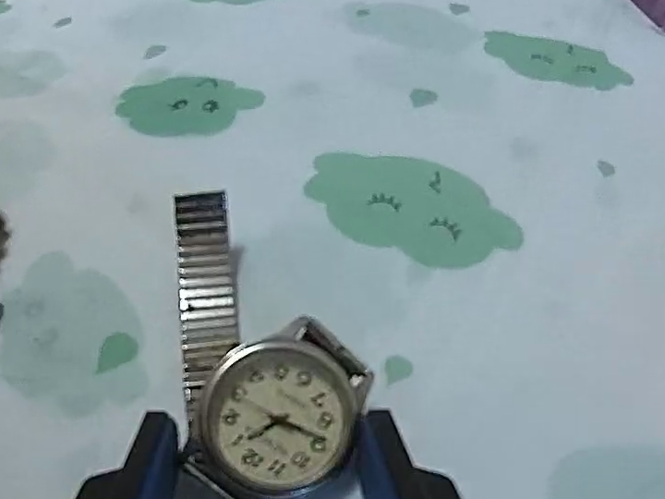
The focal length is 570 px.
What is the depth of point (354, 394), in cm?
12.0
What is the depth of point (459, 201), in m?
0.172
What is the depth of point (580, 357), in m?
0.130
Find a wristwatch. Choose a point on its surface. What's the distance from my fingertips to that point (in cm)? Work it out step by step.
Where the fingertips would meet: at (264, 440), depth ~ 12.9 cm
Wristwatch: at (275, 406), depth ~ 12.0 cm
Forward = object depth - fingertip depth = 12.0 - 12.9 = -0.9 cm
Right of the fingertips ~ 0.2 cm
Down from the fingertips ~ -1.0 cm
Distance = sqrt(forward**2 + right**2 + down**2) = sqrt((-0.9)**2 + 0.2**2 + (-1.0)**2) = 1.4 cm
